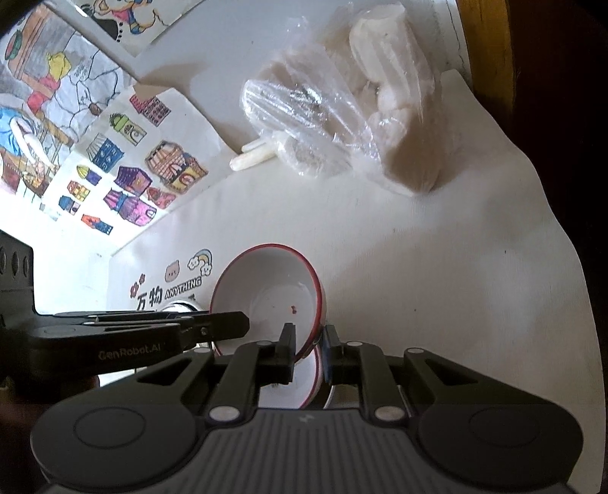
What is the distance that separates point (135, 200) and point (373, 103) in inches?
17.56

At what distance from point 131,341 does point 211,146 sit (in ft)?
1.145

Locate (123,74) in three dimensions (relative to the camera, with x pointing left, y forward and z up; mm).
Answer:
(236, 240, 240)

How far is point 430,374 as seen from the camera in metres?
0.070

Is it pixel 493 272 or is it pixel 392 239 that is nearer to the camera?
pixel 493 272

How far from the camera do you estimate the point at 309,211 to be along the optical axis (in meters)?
0.320

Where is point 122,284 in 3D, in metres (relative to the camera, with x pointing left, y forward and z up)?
(0.385, 0.494, -0.049)

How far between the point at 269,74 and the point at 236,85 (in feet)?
0.404

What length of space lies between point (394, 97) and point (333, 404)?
267 mm

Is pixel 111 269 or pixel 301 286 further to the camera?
pixel 111 269

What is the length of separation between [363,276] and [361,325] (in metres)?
0.046

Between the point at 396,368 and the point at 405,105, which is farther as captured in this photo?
the point at 405,105

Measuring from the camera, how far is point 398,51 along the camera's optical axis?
178 millimetres

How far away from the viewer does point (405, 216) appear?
258mm

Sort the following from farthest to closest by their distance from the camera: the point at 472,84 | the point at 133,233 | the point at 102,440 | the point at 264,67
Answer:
the point at 133,233, the point at 472,84, the point at 264,67, the point at 102,440

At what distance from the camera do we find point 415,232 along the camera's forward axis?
247 mm

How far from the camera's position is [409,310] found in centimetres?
22.5

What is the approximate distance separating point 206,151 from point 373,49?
0.293 metres

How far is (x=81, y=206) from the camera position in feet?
1.350

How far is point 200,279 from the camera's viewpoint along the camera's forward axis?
37.2 centimetres

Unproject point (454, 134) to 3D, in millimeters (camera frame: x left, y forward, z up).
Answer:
(-164, 256, 141)

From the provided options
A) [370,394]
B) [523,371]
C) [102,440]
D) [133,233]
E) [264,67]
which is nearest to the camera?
[102,440]

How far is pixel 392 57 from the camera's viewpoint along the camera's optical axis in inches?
7.19
